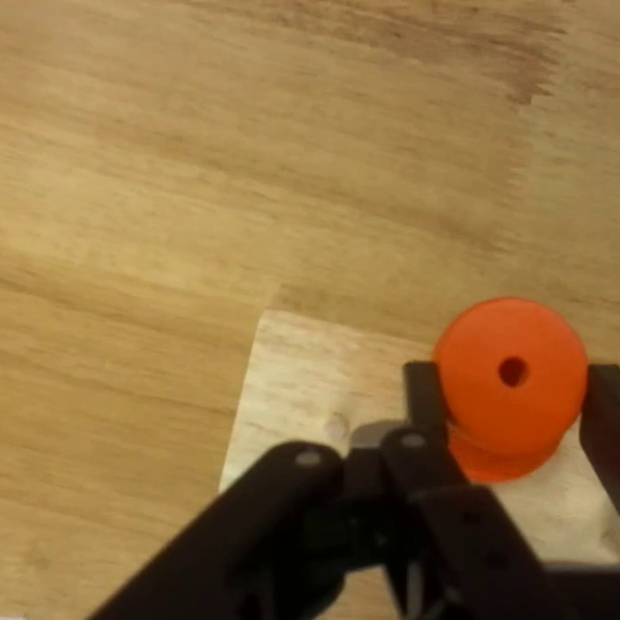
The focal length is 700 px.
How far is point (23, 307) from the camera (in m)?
0.198
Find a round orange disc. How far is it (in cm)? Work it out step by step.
Location: (510, 360)
Edge pixels: (499, 299), (531, 470)
Size in pixels = sqrt((531 - 499)**2 + (470 - 299)**2) = 174 px
Real size ~ 4.4 cm
Distance = focal length * real size / size in pixels = 700 * 4.4 / 174 = 17.7 cm
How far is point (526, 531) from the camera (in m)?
0.195
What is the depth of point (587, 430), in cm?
16.5
